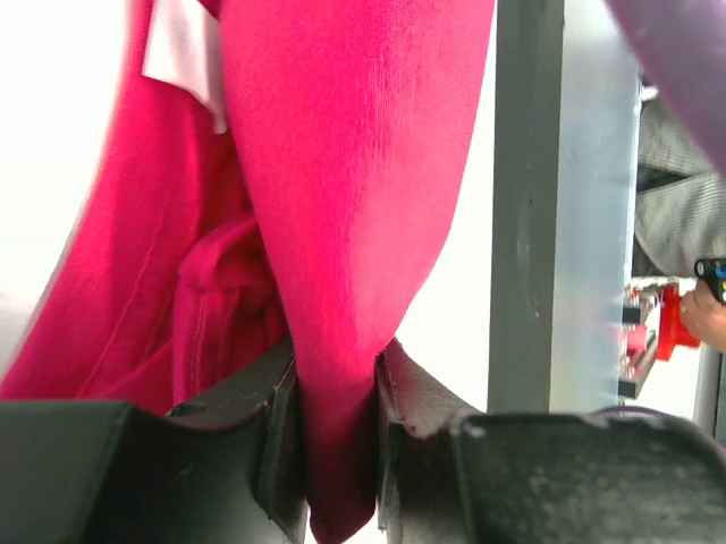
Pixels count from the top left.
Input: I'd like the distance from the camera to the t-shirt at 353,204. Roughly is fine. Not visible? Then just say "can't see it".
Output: 9 centimetres.
